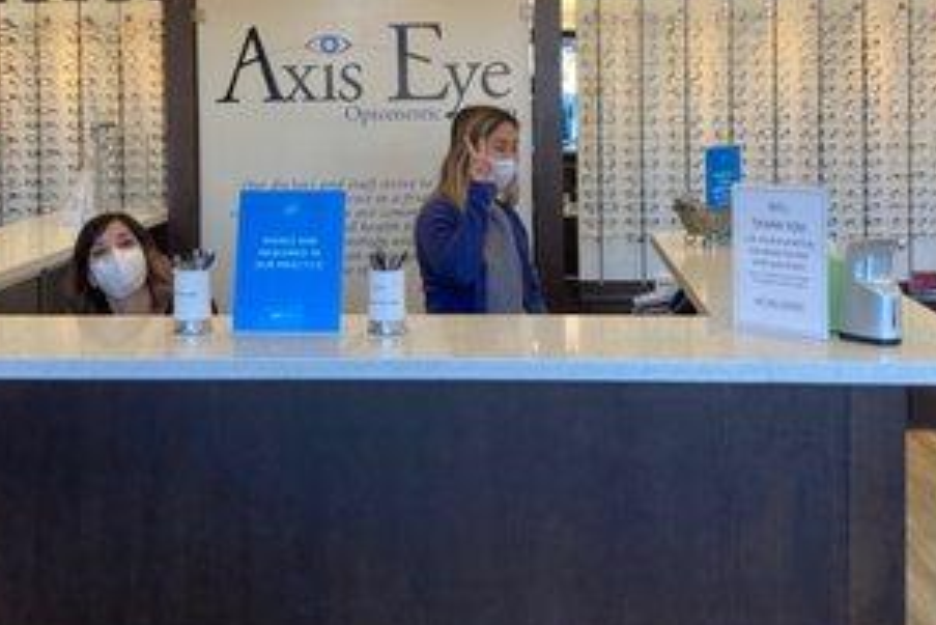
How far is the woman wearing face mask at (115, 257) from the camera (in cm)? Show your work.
Opposite edges: (121, 212), (121, 314)
Actual size ≈ 28.0 cm
Size in the image = 314 - 212 = 102 px
Focal length ≈ 1340 px
Distance from the camera = focal length × actual size / size in the image = 1340 × 28.0 / 102 = 367.8 cm
